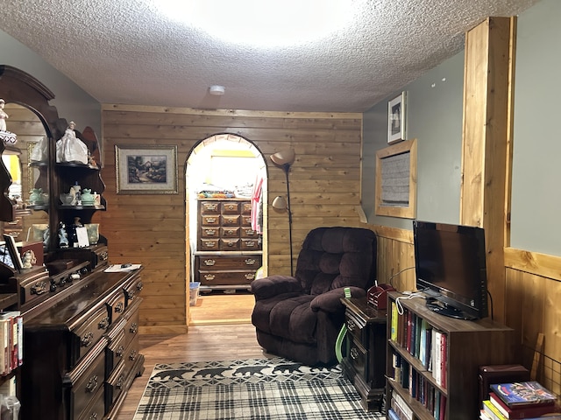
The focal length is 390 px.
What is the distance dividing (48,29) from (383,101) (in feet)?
9.02

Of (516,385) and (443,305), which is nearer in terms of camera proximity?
(516,385)

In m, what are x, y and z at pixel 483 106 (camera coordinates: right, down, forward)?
(1.08, -0.55, 2.10)

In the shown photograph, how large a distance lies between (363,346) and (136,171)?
111 inches

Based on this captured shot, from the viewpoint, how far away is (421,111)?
9.86ft

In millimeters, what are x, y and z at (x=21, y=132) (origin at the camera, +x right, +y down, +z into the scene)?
(-1449, -434, 2203)

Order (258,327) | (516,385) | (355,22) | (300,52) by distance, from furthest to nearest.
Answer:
(258,327) → (300,52) → (355,22) → (516,385)

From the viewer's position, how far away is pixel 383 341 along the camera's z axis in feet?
8.86

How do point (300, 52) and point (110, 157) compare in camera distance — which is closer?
point (300, 52)

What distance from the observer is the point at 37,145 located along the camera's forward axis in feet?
7.84

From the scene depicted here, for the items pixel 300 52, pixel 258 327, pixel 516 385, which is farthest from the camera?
pixel 258 327

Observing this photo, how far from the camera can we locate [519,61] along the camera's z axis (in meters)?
2.01

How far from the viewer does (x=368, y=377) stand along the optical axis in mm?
2719

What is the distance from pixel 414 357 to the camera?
2232mm

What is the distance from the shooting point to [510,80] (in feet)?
6.73

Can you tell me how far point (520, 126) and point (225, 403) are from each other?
2519 mm

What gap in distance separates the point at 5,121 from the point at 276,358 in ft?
8.84

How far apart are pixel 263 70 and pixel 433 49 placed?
3.83ft

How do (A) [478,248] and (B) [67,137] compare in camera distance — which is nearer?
(A) [478,248]

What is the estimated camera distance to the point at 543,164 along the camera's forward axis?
6.03 feet

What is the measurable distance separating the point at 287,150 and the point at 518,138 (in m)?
2.51

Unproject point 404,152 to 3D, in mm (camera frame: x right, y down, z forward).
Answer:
(1028, -476, 3266)

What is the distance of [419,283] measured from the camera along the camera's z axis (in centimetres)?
242
